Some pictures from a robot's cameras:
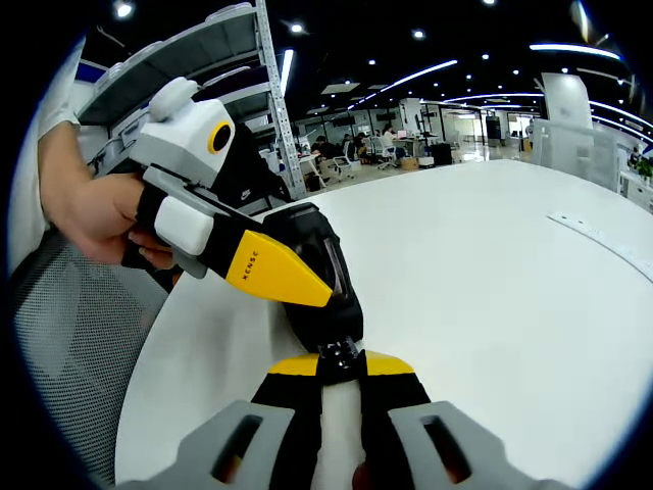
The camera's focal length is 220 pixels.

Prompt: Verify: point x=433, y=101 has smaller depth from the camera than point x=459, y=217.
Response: Nope.

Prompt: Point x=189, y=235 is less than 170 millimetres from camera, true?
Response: Yep.

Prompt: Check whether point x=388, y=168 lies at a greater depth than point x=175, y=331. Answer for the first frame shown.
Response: Yep.

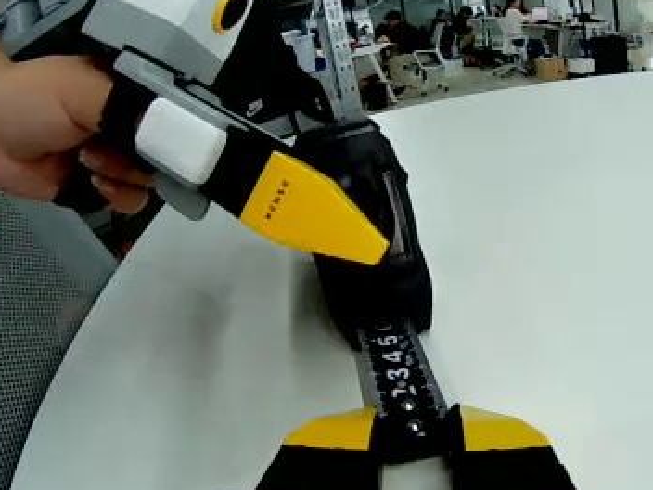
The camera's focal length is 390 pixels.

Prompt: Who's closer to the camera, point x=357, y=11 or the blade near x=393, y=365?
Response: blade near x=393, y=365

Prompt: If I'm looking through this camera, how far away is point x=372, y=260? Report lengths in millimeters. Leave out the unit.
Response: 144

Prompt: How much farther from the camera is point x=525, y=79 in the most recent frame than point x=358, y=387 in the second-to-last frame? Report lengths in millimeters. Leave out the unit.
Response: 3657

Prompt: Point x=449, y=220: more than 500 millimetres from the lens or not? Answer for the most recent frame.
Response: Nope.

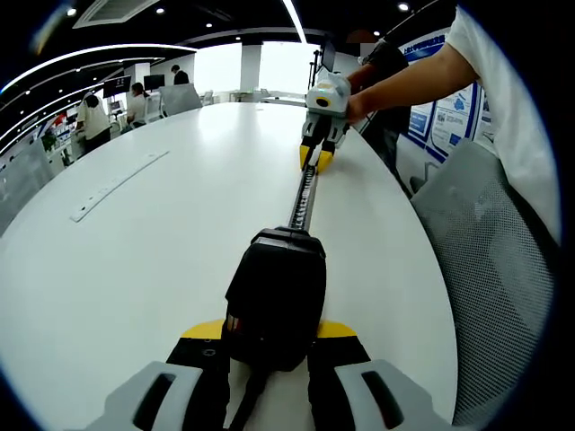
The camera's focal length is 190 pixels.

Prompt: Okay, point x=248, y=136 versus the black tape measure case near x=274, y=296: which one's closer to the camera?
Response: black tape measure case near x=274, y=296

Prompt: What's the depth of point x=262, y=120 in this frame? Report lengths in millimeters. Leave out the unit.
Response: 737

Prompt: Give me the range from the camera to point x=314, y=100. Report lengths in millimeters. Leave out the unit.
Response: 285

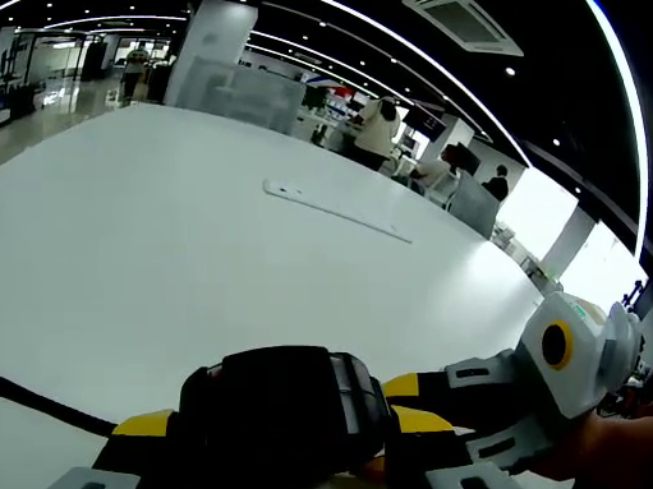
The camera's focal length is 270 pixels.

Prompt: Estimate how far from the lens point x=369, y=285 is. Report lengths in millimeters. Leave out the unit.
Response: 308

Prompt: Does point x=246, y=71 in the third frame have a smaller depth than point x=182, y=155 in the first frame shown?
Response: Nope.

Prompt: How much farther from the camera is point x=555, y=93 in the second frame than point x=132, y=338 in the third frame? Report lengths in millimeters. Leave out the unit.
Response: 362

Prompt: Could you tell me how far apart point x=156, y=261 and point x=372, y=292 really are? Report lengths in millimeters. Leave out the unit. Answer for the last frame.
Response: 226

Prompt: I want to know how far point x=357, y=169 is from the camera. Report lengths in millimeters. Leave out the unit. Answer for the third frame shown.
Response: 403

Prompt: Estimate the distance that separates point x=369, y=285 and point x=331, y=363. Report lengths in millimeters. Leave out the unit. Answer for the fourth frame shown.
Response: 232

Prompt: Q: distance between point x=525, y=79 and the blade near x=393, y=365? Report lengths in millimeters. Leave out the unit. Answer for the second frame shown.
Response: 4655

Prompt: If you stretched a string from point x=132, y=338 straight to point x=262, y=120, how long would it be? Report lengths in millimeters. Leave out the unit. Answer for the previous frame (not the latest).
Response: 848

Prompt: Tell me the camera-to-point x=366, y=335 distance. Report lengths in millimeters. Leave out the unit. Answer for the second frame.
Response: 156

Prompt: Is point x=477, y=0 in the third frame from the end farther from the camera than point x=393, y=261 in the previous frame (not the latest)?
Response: Yep.

